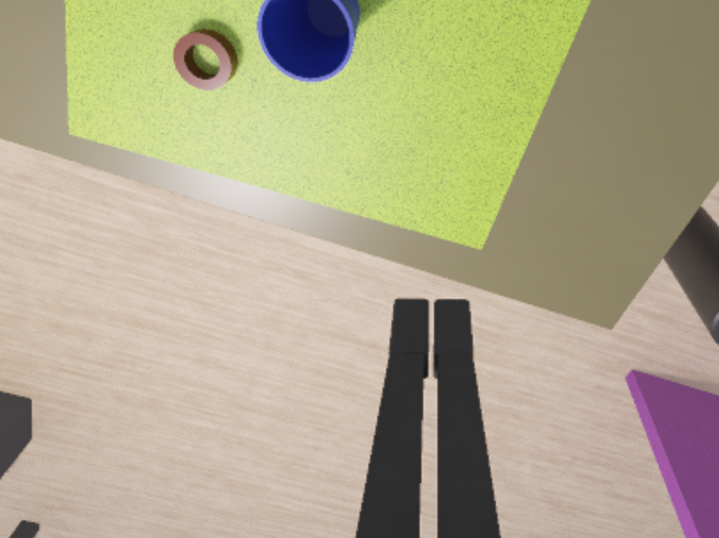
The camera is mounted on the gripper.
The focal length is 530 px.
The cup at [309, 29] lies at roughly 46.5 cm from the camera.
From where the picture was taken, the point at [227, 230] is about 149.6 cm away.
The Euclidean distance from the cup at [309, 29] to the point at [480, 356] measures 134.3 cm.
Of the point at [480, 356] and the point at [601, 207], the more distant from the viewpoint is the point at [480, 356].
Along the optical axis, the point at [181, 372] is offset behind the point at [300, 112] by 131.6 cm.
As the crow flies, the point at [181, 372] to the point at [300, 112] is 148.5 cm.
